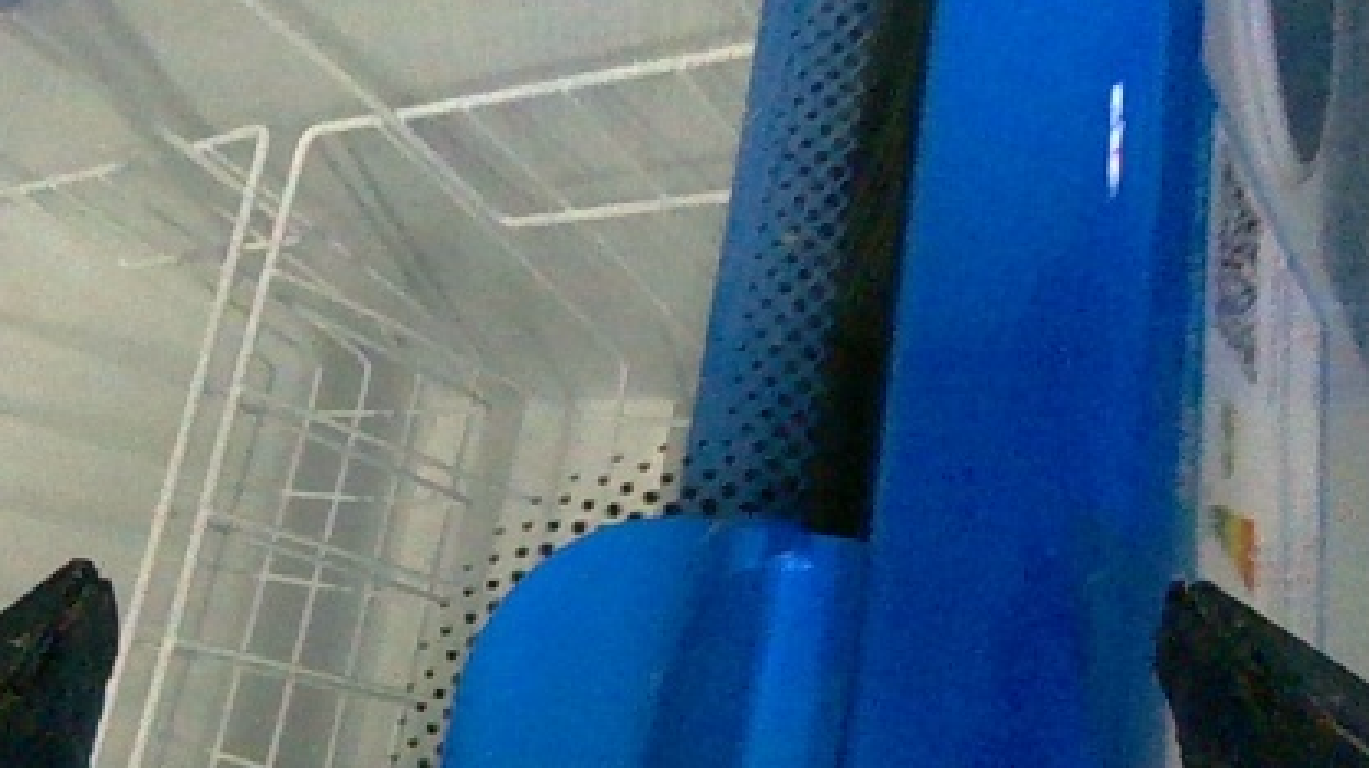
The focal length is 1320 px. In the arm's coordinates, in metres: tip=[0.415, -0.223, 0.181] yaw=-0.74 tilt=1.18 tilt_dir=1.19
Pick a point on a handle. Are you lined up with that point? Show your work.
Handle: at (586, 717)
Going straight down, the gripper lands at: (797, 688)
Gap right in the image ≈ -0.020 m
Gap up in the image ≈ -0.001 m
Image right, in the arm's axes = (cos(yaw), sin(yaw)) = (cos(-0.74), sin(-0.74)) = (0.738, -0.674)
Image up, in the arm's axes = (-sin(yaw), cos(yaw)) = (0.674, 0.738)
Move = gap right × image right + gap up × image up = -0.020 × (0.738, -0.674) + (-0.001) × (0.674, 0.738) = (-0.015, 0.013) m
Target = tip + move = (0.415, -0.223) + (-0.015, 0.013) = (0.400, -0.210) m
Length of the move = √((-0.015)² + 0.013²) = 0.01985 m
Lined up (within 0.02 m)? 0.01985 < 0.02, so yes
